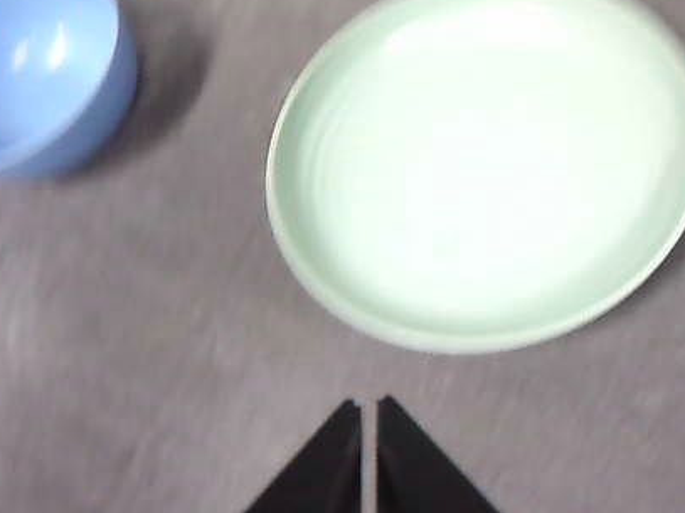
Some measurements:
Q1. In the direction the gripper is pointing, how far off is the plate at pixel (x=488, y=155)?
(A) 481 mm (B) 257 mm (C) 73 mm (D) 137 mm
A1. (B) 257 mm

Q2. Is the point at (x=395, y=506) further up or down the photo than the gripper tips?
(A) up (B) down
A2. (B) down

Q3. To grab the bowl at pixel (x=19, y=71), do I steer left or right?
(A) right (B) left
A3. (B) left

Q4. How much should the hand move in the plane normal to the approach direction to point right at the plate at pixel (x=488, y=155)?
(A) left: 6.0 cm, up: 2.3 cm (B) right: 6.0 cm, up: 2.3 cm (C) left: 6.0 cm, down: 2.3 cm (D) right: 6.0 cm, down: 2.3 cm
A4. (D) right: 6.0 cm, down: 2.3 cm

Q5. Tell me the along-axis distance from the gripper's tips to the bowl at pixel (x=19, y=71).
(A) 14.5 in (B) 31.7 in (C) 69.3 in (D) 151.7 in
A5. (A) 14.5 in

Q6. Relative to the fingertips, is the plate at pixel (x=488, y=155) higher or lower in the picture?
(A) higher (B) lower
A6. (A) higher

